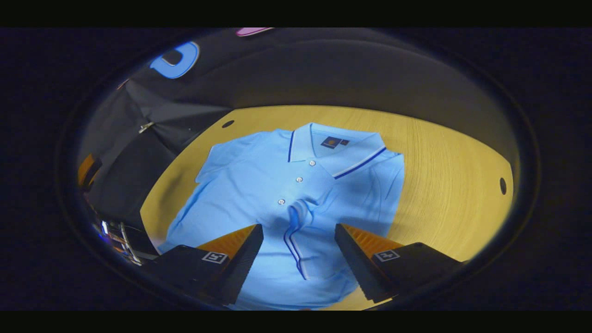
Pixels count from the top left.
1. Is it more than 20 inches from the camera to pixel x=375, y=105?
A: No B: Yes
A
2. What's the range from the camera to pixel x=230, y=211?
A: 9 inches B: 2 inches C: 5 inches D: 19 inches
A
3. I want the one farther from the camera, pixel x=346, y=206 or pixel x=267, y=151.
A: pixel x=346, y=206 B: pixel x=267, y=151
B
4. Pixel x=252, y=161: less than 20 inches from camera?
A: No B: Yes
B
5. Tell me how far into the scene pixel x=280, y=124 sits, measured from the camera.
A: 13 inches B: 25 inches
A
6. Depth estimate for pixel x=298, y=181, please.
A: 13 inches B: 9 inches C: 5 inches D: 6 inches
B
